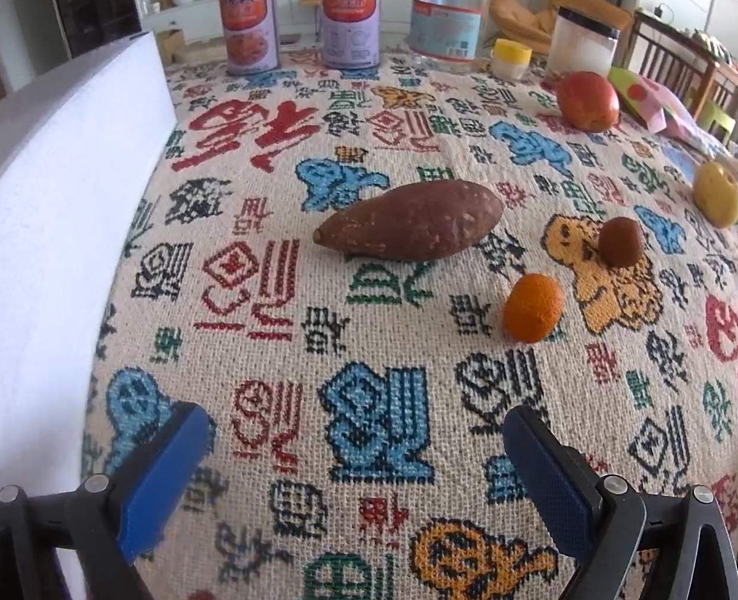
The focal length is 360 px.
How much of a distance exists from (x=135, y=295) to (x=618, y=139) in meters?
0.463

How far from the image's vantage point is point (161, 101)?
0.779 ft

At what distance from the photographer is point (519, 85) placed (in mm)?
356

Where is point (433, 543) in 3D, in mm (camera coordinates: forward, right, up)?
(112, 25, -91)

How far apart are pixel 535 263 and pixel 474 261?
0.039 meters

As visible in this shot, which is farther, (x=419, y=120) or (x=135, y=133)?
(x=419, y=120)

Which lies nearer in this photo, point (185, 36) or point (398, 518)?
point (398, 518)

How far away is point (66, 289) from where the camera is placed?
0.416 ft

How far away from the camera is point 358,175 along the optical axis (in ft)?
0.746

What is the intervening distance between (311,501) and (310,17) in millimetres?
2789

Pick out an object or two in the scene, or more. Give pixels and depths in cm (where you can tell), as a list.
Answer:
- glass jar (445, 21)
- plastic jar (583, 41): 29.7 cm
- red apple (589, 101): 26.3 cm
- orange mandarin (533, 307): 14.1 cm
- brown sweet potato (412, 221): 16.2 cm
- yellow apple (718, 194)

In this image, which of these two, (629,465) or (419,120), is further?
(419,120)

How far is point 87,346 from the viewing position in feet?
0.460

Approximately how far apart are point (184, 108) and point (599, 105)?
0.411 m

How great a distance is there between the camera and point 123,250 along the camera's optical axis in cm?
18.7

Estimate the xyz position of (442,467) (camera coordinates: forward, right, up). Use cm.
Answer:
(12.9, 2.9, -6.5)

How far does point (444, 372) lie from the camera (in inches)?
6.00

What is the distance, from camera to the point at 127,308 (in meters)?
0.164
